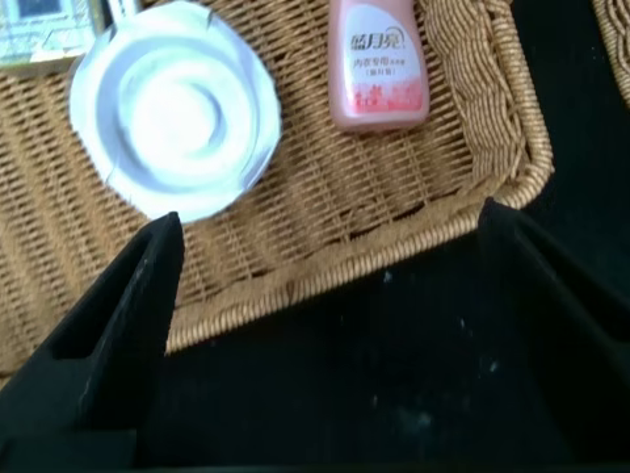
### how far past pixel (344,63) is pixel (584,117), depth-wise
4.6 cm behind.

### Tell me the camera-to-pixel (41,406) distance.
About 6.6 cm.

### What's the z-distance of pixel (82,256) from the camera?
Approximately 24.8 cm.

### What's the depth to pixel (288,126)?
Depth: 25.3 cm.

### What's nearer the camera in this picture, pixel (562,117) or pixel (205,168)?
pixel (205,168)

